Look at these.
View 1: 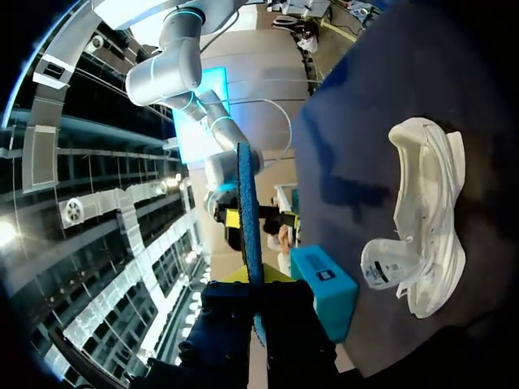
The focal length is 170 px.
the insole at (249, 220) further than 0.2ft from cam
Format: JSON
{"estimate": true}
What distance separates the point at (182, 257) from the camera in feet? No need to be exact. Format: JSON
{"estimate_ft": 21}
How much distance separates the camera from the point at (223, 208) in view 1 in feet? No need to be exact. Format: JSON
{"estimate_ft": 1}
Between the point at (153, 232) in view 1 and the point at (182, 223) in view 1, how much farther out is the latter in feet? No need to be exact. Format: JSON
{"estimate_ft": 4}
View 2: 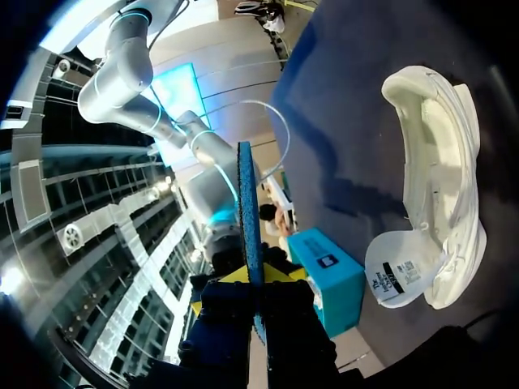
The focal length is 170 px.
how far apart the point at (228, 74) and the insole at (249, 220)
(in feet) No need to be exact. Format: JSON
{"estimate_ft": 8}
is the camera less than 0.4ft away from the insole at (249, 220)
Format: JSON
{"estimate": true}
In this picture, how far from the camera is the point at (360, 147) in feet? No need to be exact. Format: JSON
{"estimate_ft": 1}
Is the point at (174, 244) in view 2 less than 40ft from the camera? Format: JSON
{"estimate": true}
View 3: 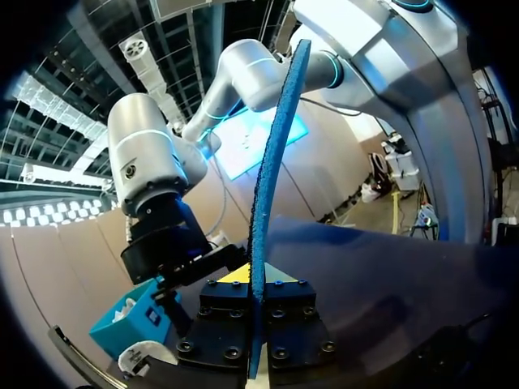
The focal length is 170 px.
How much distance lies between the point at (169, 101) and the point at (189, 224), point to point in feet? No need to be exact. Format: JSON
{"estimate_ft": 17}
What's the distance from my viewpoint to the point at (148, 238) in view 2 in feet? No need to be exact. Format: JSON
{"estimate_ft": 15}
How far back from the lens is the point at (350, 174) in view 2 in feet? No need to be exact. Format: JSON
{"estimate_ft": 1}
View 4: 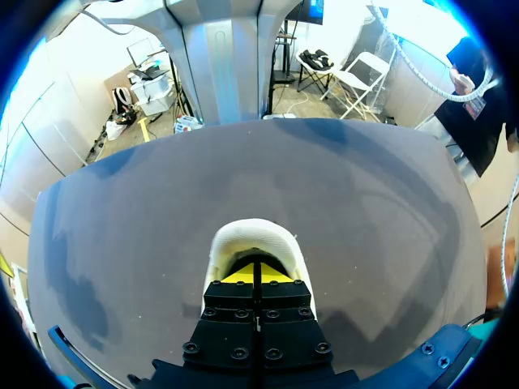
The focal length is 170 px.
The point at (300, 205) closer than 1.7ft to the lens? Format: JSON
{"estimate": true}
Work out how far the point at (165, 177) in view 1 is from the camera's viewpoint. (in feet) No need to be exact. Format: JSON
{"estimate_ft": 20}
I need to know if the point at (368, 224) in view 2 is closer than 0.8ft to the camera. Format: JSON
{"estimate": false}
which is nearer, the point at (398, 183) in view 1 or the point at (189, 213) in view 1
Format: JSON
{"estimate": "point at (398, 183) in view 1"}
